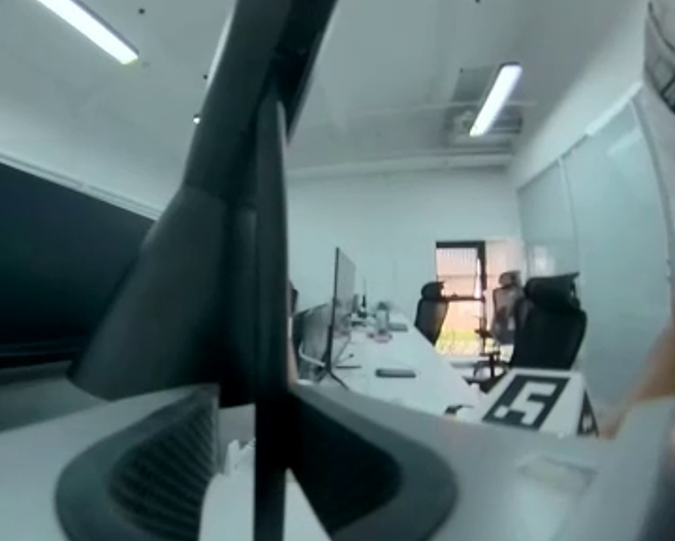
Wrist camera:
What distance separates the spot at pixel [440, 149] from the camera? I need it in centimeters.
421.7 centimeters
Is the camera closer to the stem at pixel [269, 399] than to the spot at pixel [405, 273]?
yes
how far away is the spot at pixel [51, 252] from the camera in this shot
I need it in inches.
10.0 inches
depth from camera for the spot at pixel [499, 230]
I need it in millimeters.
4291 millimeters
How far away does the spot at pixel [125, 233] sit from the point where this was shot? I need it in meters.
0.391 meters
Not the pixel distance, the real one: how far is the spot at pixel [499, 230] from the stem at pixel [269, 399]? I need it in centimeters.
491.3 centimeters
